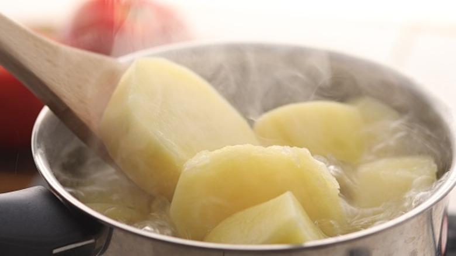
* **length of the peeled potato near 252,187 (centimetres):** 6.3
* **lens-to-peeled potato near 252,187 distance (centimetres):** 38.0
